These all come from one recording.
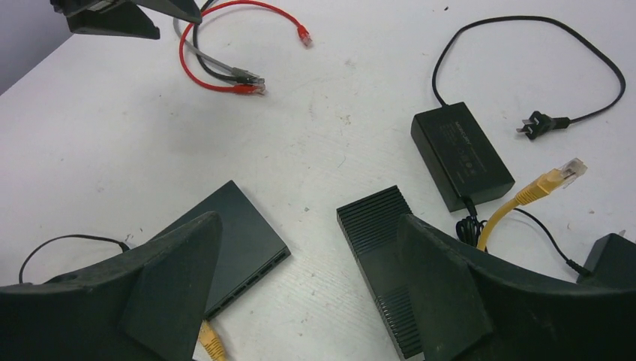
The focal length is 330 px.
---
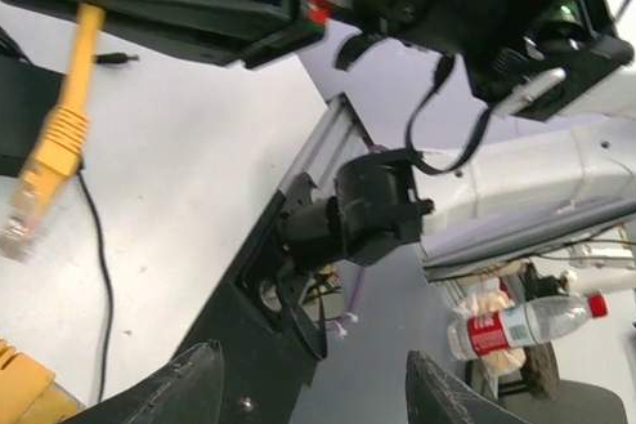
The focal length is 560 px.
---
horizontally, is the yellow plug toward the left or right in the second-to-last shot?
right
